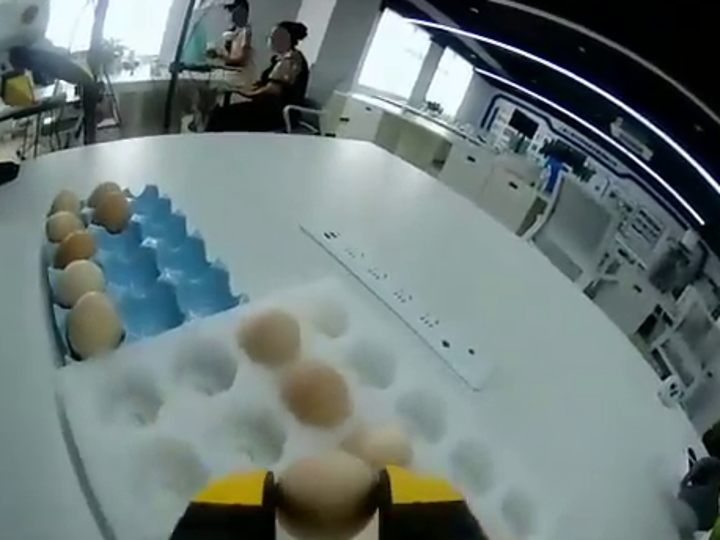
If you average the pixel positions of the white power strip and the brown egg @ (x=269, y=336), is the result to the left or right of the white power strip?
left
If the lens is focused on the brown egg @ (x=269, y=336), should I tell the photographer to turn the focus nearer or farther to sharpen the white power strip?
farther
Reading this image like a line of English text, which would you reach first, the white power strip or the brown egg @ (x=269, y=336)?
the brown egg
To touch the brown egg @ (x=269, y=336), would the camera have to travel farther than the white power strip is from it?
no
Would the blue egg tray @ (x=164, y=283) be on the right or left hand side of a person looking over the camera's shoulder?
left
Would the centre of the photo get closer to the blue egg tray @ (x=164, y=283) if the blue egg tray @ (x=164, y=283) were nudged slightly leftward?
no
